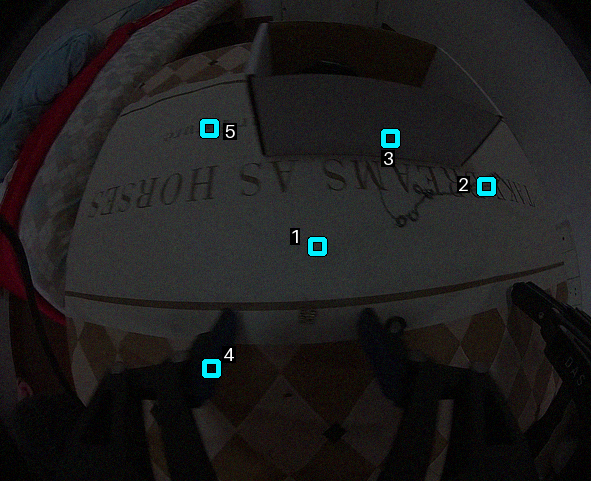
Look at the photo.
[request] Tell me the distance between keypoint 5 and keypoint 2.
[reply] 10.2 inches
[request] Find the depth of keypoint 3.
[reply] 5.3 inches
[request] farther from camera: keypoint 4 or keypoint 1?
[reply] keypoint 1
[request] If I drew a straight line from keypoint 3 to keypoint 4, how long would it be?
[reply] 6.7 inches
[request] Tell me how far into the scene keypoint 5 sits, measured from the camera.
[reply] 6.6 inches
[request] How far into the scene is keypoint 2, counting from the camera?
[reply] 6.0 inches
